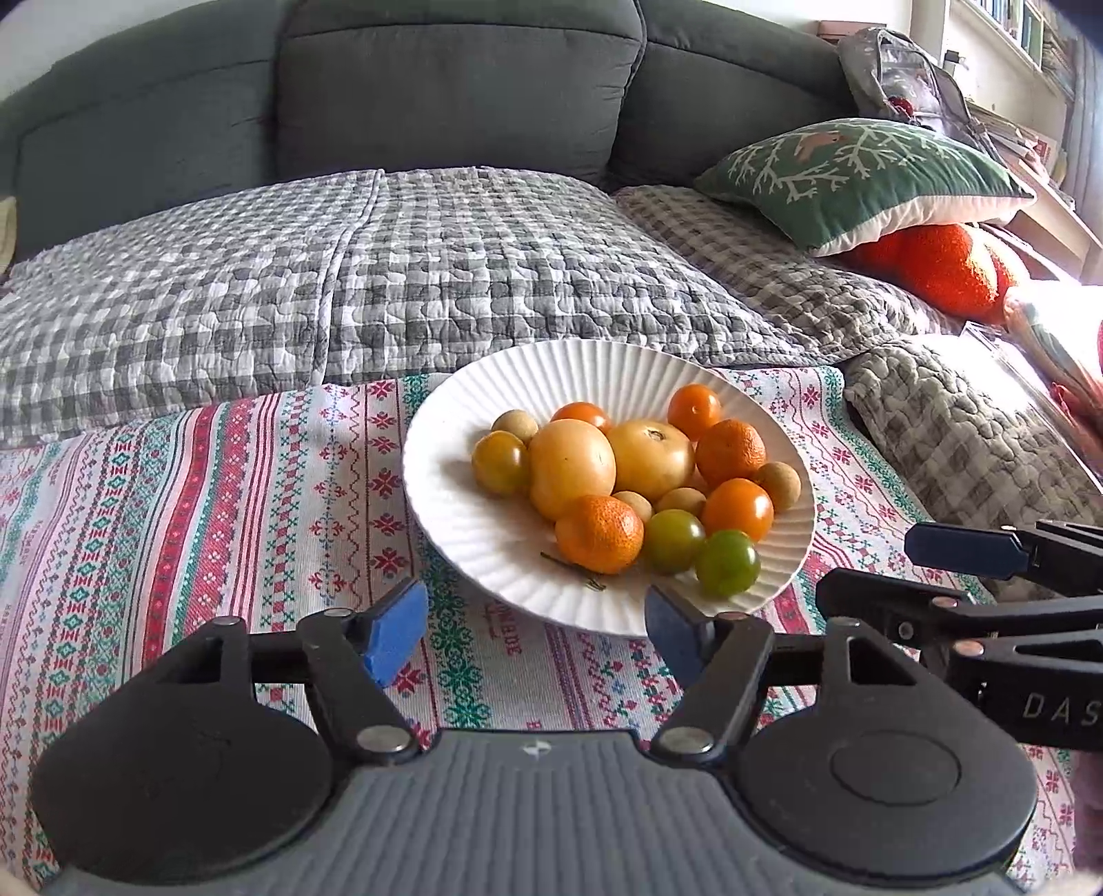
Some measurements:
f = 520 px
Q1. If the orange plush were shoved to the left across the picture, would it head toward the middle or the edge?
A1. The middle.

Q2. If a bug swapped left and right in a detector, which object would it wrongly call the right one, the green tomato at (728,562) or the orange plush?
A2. The green tomato.

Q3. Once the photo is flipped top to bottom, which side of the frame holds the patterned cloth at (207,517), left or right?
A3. Left.

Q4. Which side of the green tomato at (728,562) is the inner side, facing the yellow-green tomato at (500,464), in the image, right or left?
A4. Left.

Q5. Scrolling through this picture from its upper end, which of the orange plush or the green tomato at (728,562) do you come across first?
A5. The orange plush.

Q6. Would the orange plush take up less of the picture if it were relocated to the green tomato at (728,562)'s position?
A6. No.

